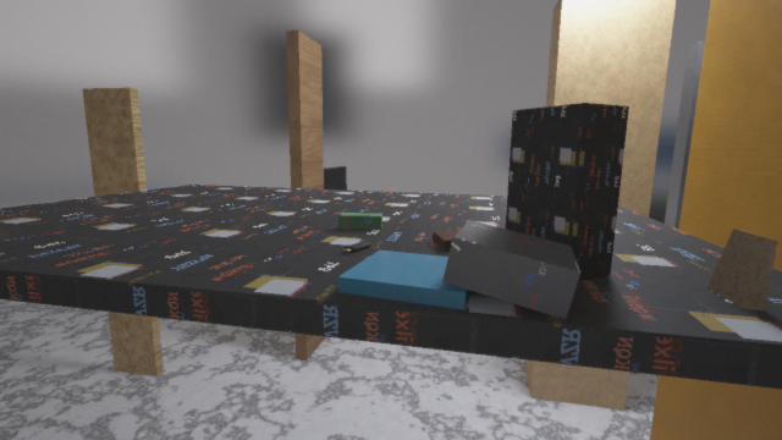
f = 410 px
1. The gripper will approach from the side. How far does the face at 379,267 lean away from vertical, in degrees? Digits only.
90
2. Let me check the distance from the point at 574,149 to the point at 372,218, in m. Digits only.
0.308
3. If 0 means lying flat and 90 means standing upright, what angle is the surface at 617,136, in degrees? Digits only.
90
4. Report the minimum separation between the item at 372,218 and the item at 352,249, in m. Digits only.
0.097
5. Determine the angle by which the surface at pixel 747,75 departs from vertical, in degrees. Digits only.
0
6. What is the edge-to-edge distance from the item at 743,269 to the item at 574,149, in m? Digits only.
0.075
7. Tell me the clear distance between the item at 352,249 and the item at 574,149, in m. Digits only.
0.154
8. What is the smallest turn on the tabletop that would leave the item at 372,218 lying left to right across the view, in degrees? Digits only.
3
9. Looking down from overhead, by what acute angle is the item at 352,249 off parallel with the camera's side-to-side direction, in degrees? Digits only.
57
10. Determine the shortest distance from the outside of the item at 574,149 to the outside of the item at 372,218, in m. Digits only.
0.203
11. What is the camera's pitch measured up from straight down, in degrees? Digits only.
80
